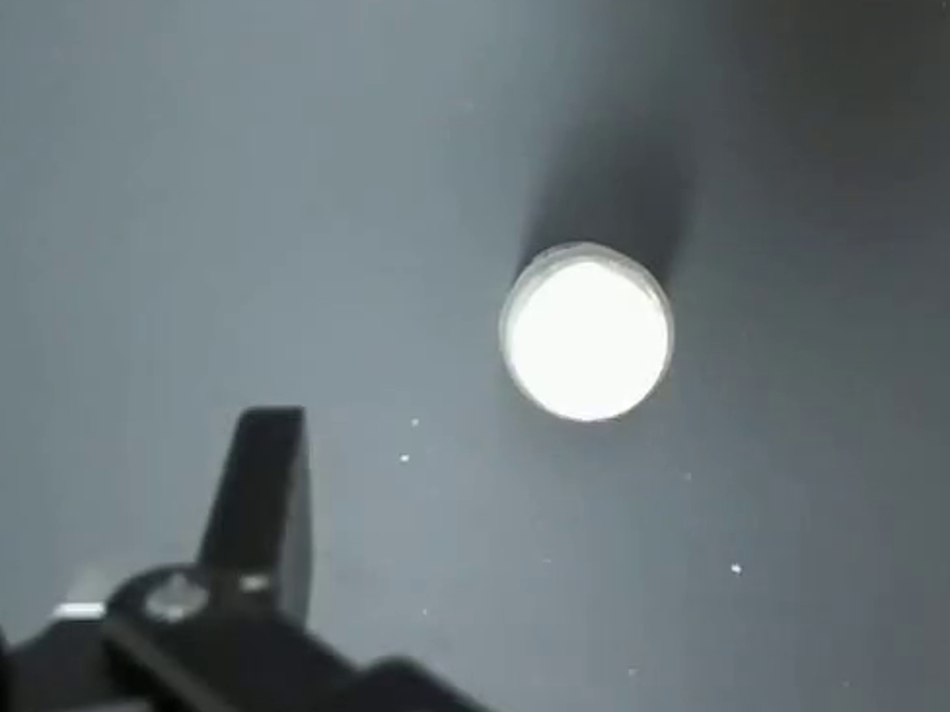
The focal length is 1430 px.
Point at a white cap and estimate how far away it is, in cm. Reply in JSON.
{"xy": [586, 329], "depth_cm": 38.7}
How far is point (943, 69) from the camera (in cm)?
47.9
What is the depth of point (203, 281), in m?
0.50
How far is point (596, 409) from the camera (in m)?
0.39
